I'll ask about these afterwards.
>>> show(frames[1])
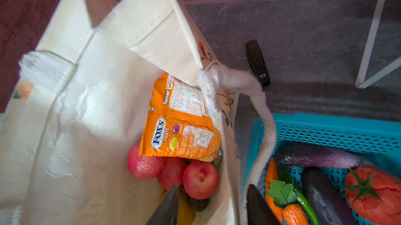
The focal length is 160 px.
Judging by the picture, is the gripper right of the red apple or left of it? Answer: Right
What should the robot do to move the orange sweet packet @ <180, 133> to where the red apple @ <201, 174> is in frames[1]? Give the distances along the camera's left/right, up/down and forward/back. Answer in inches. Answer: 1.2 inches to the right, then 2.7 inches down, then 0.8 inches forward
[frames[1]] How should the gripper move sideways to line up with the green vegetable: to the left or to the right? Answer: Right
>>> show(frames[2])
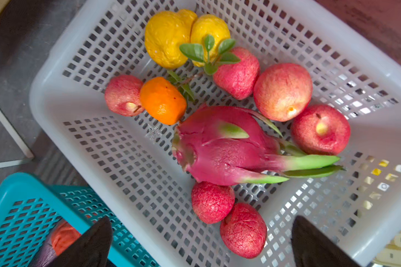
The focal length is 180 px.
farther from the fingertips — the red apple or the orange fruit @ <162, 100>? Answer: The red apple
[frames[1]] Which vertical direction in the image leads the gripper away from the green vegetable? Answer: Up
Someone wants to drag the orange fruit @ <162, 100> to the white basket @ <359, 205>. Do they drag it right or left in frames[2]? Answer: Right
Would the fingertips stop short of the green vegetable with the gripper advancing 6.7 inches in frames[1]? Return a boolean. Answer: False
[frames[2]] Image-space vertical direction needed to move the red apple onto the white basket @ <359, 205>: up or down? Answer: Down
